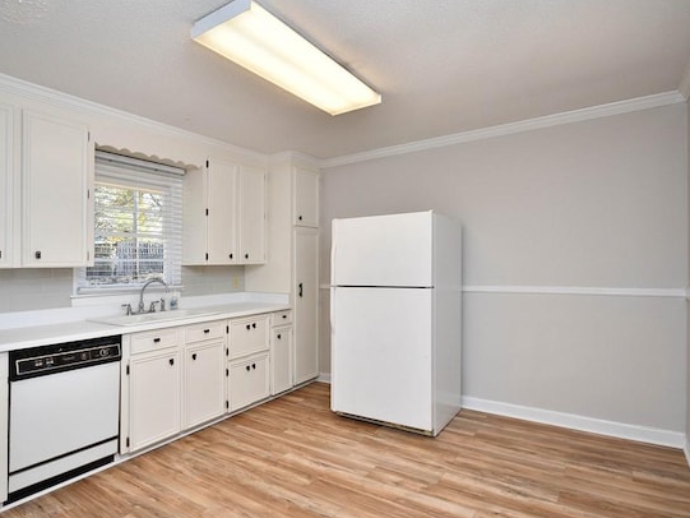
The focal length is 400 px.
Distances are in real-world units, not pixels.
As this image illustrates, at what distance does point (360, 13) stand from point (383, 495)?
8.47 feet

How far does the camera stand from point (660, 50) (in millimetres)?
2328

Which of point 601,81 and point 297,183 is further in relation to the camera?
point 297,183

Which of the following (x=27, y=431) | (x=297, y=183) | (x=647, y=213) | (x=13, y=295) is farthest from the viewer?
(x=297, y=183)

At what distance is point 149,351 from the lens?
2.77 meters

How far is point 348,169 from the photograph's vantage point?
14.6 ft

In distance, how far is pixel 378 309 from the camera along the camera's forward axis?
3292 millimetres

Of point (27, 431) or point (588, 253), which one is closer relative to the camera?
point (27, 431)

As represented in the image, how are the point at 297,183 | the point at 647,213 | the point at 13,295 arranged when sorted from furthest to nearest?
the point at 297,183 > the point at 647,213 > the point at 13,295

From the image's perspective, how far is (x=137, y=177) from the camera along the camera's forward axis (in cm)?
334

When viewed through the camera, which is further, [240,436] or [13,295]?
[240,436]

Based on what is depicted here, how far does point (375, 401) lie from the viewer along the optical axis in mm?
3286

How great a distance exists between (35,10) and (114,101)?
0.99 m

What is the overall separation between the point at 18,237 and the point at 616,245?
4.16 meters

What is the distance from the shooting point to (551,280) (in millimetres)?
3380

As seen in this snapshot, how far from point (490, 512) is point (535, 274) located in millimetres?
1930

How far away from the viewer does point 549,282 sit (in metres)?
3.39

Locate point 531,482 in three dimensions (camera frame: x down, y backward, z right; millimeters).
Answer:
(1355, -2492, 1123)

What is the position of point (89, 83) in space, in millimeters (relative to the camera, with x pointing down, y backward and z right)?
(-1126, -2465, -1638)

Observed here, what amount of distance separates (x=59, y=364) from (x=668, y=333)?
4077mm

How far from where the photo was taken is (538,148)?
135 inches

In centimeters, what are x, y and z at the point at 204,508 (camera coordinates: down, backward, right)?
(137, -218, -78)

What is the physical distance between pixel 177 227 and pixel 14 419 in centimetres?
199
